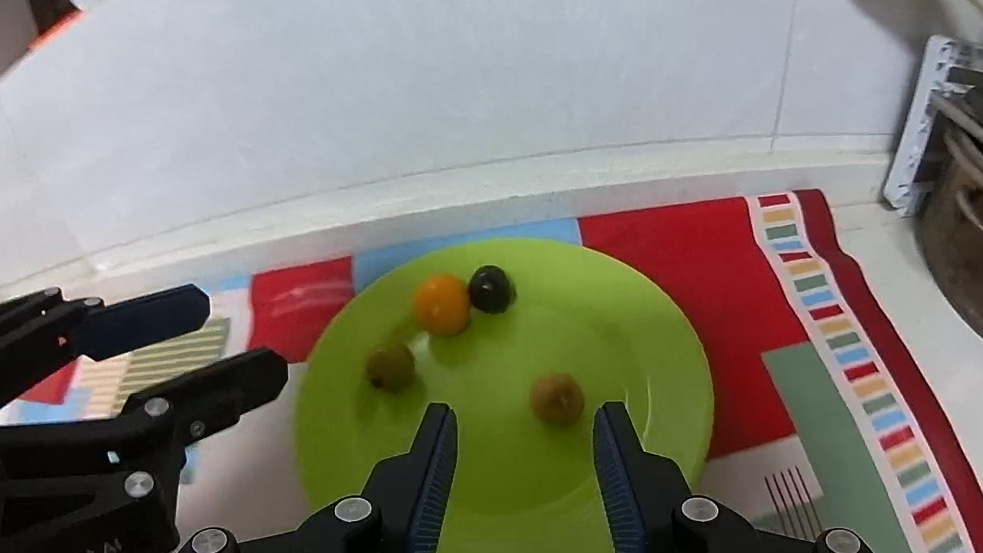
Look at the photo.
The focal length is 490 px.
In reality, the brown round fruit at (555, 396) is 26 mm wide.
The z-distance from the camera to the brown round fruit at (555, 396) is 231 mm.
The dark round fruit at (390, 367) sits 256 mm from the camera.
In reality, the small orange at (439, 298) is 34 mm wide.
